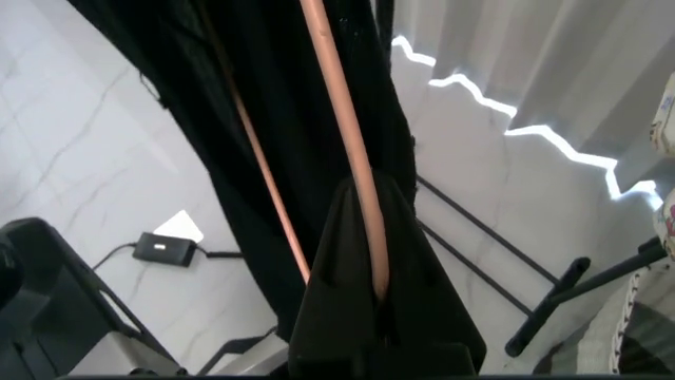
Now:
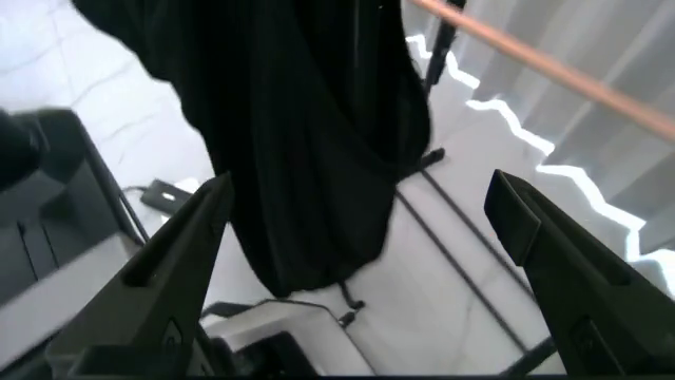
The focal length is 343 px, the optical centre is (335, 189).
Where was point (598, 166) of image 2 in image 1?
[562, 119]
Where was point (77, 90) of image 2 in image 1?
[45, 160]
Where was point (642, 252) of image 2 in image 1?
[624, 189]
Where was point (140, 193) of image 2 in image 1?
[132, 250]
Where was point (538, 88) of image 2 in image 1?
[491, 52]
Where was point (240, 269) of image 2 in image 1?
[246, 299]
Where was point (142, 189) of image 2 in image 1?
[133, 245]
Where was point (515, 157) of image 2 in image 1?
[482, 127]
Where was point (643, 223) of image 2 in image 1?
[616, 162]
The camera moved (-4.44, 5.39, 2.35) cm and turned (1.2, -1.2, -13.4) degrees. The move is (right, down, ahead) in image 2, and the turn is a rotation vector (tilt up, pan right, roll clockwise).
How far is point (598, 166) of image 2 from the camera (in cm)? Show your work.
Same point in image 1: (562, 119)
Lens distortion: small
Without the rotation = (562, 119) rotated by (-1.2, 1.2, 13.4) degrees = (581, 181)
Shift in x = 581 - 598 = -17 px
Pixels from centre = 581 - 335 = 246 px
Depth = (focal length · move right - pixels from centre · move ahead) / shift = (343 · (-4.44) - 246 · 2.35) / (-17) = (-1522.92 - 578.1) / (-17) = -2101.02 / (-17) = 123.6 cm
